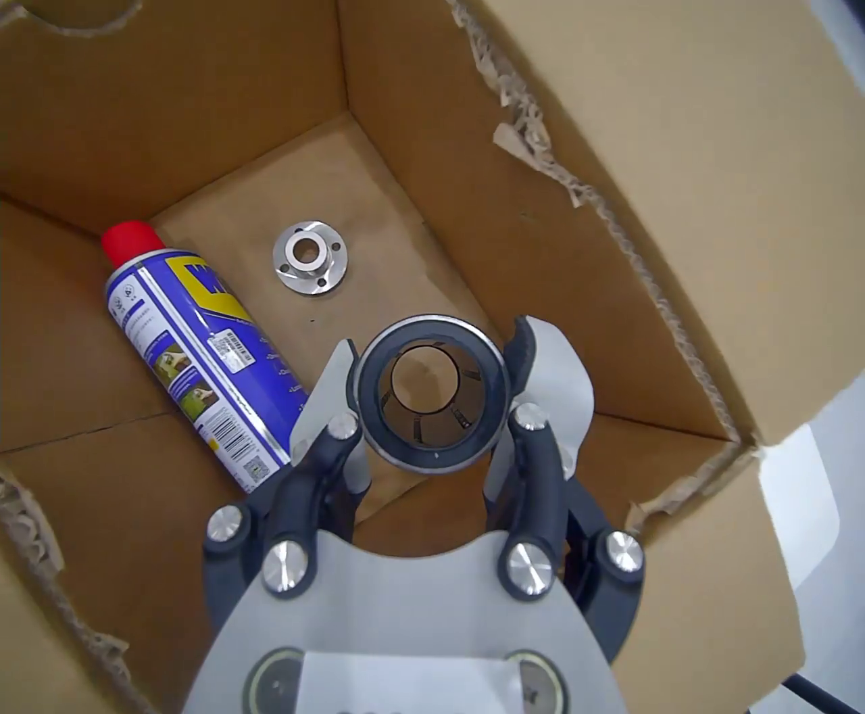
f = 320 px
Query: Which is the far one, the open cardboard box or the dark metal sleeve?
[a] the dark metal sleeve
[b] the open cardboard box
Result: a
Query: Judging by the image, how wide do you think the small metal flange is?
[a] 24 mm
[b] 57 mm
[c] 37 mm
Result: b
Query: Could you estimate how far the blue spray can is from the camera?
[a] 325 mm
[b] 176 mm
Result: b
